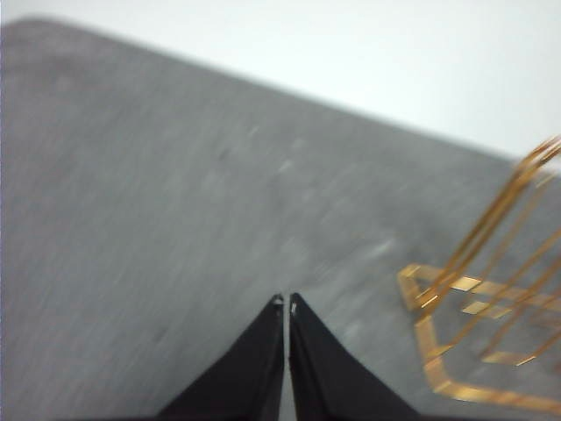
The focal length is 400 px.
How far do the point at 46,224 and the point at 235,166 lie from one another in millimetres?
208

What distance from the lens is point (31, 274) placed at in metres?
0.275

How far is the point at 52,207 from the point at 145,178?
0.090m

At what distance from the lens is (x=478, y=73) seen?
69.5cm

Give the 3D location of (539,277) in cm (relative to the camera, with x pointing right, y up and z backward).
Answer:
(29.7, -7.8, -47.1)

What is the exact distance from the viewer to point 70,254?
0.298 metres

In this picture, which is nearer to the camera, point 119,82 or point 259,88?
point 119,82

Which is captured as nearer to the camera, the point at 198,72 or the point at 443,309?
the point at 443,309

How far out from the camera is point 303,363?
90 mm

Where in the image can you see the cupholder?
[456,290]

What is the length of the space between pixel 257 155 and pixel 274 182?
0.192 ft

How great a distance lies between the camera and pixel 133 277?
0.977 feet

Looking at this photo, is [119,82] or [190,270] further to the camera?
[119,82]

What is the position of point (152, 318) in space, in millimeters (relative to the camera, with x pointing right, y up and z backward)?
(-93, -74, -276)

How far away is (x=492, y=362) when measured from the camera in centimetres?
34.0

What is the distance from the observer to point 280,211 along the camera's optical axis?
1.376 feet

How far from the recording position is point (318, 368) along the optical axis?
81mm

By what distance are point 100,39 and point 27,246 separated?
1.575ft
